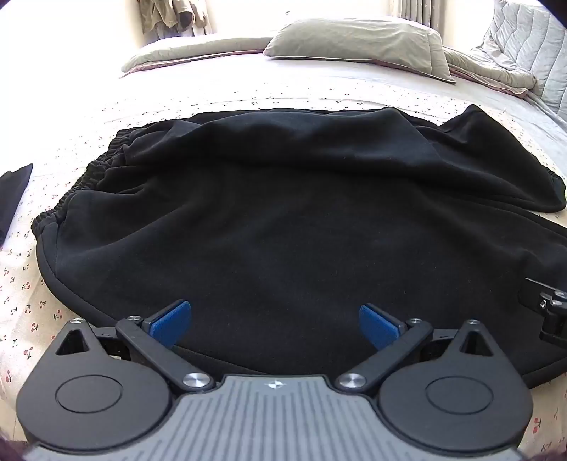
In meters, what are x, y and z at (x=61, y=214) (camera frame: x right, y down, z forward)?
(-0.252, -0.034, 0.233)

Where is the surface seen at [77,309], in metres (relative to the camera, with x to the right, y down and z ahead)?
(-0.155, 0.052, 0.159)

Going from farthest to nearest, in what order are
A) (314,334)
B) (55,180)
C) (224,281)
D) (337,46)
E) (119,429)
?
(337,46) → (55,180) → (224,281) → (314,334) → (119,429)

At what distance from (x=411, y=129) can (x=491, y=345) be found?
31.2 cm

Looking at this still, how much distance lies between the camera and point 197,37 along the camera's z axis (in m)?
0.989

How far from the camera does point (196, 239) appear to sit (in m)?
0.212

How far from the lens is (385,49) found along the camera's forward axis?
62.9 centimetres

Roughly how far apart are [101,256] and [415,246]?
266mm

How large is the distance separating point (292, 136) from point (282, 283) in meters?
0.158

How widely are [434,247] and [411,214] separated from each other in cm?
4.0

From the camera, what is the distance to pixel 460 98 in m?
0.508

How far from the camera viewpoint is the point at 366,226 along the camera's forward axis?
8.41 inches

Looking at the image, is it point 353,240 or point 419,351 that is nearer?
point 419,351

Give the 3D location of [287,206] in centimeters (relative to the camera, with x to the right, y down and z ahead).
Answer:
(1.1, -3.3, 23.3)

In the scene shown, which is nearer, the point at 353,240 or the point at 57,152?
the point at 353,240

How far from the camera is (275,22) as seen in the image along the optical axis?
169.7 cm

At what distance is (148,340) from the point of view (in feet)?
0.252

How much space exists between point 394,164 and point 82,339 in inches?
11.08

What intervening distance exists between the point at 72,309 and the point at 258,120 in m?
0.260

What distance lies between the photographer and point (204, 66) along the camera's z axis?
74.0cm

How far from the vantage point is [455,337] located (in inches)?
2.87

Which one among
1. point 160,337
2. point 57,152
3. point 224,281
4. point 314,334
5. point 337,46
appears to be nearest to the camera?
point 160,337

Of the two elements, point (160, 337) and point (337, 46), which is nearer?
point (160, 337)
